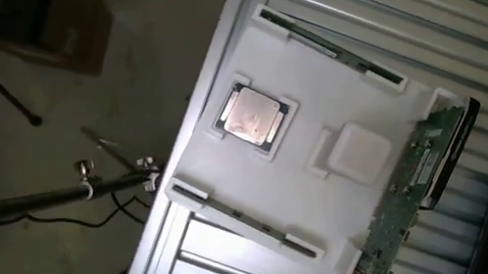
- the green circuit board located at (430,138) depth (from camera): 12 inches
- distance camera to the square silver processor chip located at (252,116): 13 inches
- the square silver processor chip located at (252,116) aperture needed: 2 inches
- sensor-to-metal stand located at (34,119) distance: 47 inches
